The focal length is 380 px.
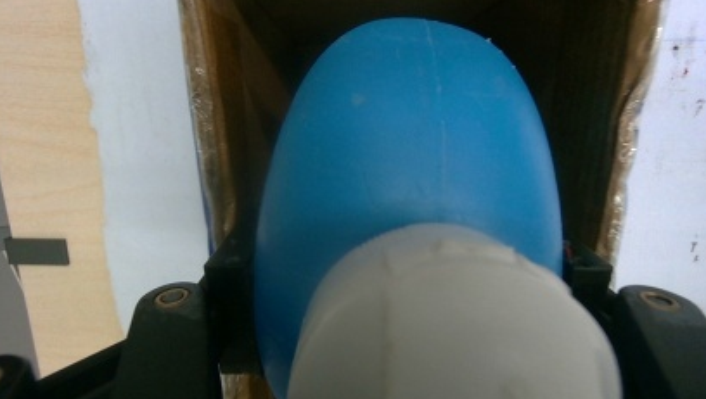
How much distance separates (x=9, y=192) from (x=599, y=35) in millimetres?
360

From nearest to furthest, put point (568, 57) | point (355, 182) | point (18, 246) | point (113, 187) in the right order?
point (355, 182)
point (568, 57)
point (113, 187)
point (18, 246)

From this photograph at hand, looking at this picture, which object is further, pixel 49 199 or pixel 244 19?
pixel 49 199

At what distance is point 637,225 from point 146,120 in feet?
1.129

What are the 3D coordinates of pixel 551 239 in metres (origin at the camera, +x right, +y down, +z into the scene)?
(0.044, 0.009, 0.083)

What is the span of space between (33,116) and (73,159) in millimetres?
38

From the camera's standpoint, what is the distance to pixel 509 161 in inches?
3.14

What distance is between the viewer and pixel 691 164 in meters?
0.253

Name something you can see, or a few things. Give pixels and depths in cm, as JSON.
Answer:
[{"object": "blue bottle", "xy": [417, 156], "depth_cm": 7.6}, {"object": "white cap", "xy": [455, 325], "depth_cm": 5.6}]

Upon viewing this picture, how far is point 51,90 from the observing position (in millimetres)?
252

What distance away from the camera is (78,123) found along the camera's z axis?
0.843 ft

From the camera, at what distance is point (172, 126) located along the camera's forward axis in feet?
0.812

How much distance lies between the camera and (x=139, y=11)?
233 mm

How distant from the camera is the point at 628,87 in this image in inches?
3.25

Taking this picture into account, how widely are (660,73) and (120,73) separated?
347 millimetres

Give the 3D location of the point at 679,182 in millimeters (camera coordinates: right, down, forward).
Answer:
(223, -12, 255)

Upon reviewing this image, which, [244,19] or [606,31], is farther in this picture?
[244,19]

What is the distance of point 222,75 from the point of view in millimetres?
88
